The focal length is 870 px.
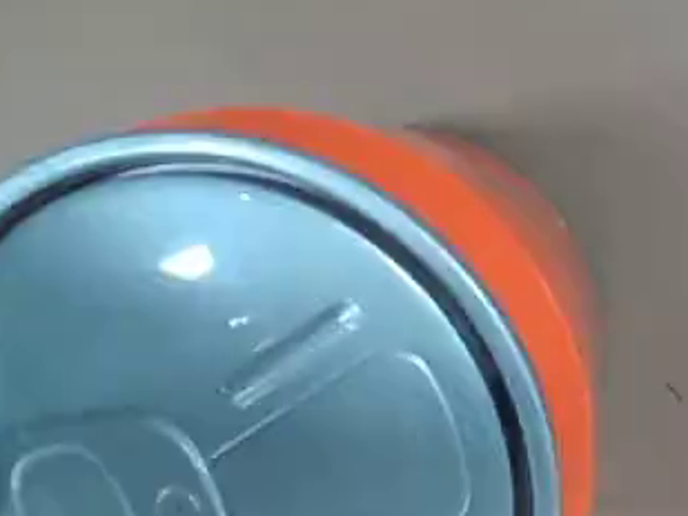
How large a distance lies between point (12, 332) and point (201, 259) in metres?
0.049

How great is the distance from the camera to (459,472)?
18.1 cm

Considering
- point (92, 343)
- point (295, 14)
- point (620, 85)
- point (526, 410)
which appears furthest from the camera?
point (295, 14)

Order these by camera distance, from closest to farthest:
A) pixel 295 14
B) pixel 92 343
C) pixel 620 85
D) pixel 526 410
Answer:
pixel 526 410 < pixel 92 343 < pixel 620 85 < pixel 295 14

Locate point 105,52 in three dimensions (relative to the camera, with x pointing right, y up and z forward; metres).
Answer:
(-0.104, 0.090, 0.420)

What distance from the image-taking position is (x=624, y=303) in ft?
1.199

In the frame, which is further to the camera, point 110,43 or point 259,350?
point 110,43

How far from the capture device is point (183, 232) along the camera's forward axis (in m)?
0.193

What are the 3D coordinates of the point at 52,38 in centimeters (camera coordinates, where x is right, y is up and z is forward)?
(-12.8, 9.6, 42.7)

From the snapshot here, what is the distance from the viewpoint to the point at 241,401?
0.193 m

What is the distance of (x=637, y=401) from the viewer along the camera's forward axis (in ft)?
1.205

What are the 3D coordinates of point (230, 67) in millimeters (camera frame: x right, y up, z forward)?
(-48, 82, 405)

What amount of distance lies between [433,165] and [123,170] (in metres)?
0.071

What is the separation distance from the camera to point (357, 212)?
18.1cm

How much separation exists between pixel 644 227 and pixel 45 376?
0.829 feet

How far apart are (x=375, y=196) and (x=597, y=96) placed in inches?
8.46

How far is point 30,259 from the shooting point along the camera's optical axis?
0.668 ft

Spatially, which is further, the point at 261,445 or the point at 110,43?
the point at 110,43

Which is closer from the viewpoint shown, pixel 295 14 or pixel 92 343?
pixel 92 343

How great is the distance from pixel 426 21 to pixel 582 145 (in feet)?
0.276

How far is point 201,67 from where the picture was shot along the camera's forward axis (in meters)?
0.408

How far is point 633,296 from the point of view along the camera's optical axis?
364 millimetres

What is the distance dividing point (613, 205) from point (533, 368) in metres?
0.206
